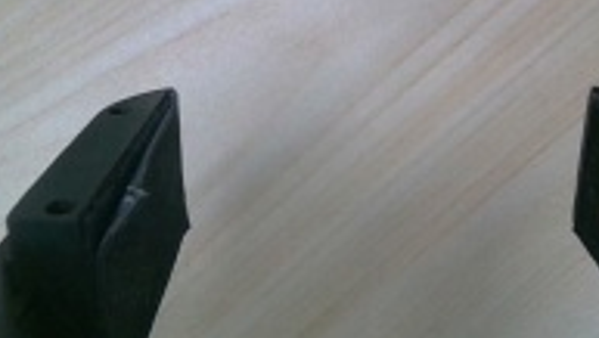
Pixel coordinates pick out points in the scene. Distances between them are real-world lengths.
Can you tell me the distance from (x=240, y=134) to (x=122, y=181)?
0.073 m

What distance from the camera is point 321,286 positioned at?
0.499 ft

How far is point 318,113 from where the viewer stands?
0.152m

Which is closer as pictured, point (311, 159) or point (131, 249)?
point (131, 249)

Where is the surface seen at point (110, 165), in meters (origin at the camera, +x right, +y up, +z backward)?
(-0.022, 0.001, -0.078)

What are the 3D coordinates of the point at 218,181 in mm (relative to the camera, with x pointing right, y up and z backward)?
(-18, -2, -151)

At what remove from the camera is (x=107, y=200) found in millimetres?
74

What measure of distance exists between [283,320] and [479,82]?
2.75 inches

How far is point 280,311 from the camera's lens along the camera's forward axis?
0.152 m

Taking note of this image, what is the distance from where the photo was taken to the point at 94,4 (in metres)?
0.149

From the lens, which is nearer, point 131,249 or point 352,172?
point 131,249

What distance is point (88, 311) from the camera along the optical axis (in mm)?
71

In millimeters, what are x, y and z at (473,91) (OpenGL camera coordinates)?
(40, 18, -155)

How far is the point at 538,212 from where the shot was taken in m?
0.156

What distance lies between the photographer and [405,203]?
0.154m

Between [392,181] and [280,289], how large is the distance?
0.034 m

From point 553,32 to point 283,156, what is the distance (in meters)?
0.071

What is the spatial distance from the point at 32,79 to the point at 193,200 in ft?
0.145

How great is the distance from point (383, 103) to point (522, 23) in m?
0.039

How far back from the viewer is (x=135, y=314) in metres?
0.081
